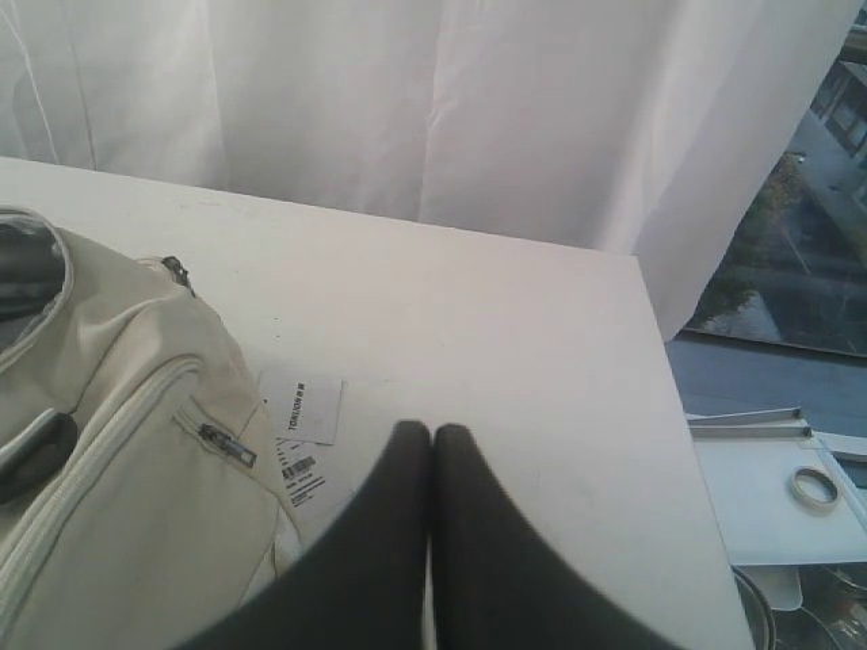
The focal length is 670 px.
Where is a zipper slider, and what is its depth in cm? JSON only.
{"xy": [226, 443], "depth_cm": 43.3}
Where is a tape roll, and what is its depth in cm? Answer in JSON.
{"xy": [822, 507], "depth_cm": 129.0}
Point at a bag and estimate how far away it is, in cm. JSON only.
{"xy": [145, 522], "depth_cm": 35.6}
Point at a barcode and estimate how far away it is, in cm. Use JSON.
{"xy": [305, 463], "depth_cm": 51.5}
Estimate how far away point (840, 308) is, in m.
1.920
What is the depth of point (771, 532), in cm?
123.6
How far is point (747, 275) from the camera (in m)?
1.979
